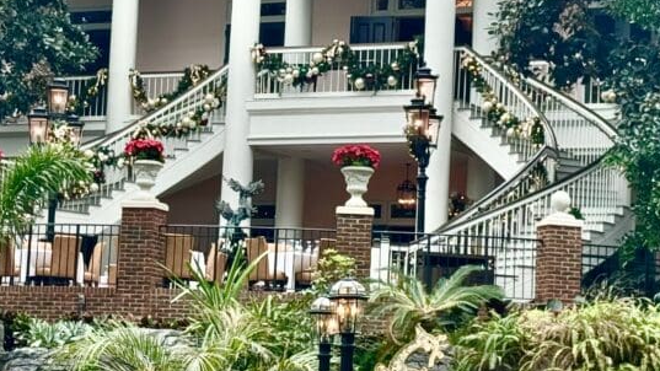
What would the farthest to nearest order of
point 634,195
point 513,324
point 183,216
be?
point 183,216
point 634,195
point 513,324

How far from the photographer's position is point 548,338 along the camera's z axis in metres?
27.2

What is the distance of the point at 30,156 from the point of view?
2877 cm

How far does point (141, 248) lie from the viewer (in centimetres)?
3074

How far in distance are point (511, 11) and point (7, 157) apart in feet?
35.5

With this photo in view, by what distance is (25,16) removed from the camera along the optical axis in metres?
38.6

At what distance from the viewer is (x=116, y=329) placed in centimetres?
2795

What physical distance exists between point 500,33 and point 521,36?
0.60 meters

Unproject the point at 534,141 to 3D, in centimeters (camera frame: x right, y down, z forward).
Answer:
(302, -65, 3522)

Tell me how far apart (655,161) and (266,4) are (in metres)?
15.4

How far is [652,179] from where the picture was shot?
96.4ft

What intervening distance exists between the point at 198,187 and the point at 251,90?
4.27 m

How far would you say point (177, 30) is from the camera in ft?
145

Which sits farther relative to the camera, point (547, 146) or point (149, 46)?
point (149, 46)

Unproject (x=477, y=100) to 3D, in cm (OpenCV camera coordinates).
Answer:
(226, -131, 3649)

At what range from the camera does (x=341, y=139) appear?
1470 inches

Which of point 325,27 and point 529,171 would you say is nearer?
point 529,171

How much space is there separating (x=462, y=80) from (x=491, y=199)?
4.02 m

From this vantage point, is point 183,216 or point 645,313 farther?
point 183,216

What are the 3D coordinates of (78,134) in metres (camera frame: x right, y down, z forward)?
(-3.73, -0.75, 35.21)

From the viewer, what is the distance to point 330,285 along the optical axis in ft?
95.0

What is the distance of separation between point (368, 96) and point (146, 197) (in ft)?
23.3

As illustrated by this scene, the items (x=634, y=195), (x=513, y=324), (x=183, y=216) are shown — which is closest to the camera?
(x=513, y=324)
